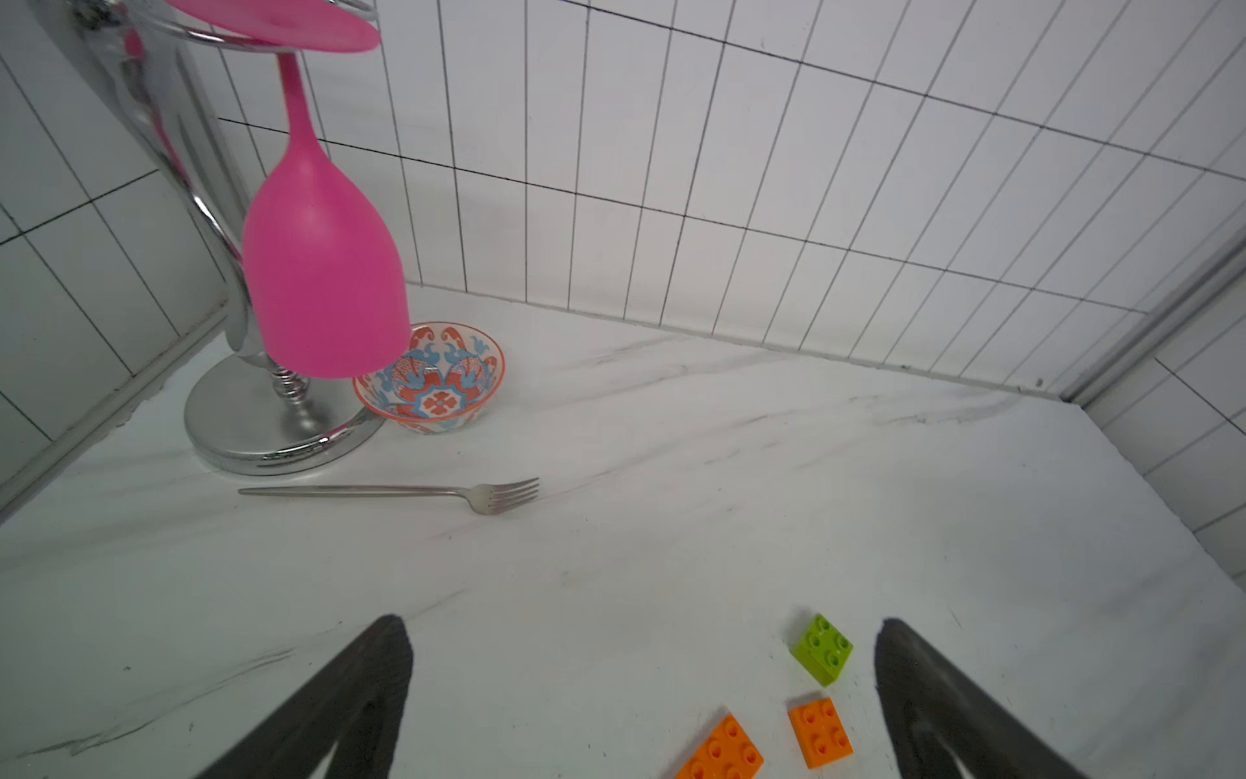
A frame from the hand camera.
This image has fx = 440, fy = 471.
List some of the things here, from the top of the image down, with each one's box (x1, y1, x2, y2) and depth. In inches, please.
1. metal glass holder stand: [27, 0, 384, 475]; 14.2 in
2. pink wine glass: [173, 0, 409, 378]; 9.6 in
3. patterned bowl: [353, 322, 506, 433]; 16.6 in
4. silver fork: [238, 478, 539, 515]; 14.3 in
5. green toy brick: [790, 613, 853, 687]; 12.6 in
6. orange toy brick: [789, 699, 853, 770]; 11.5 in

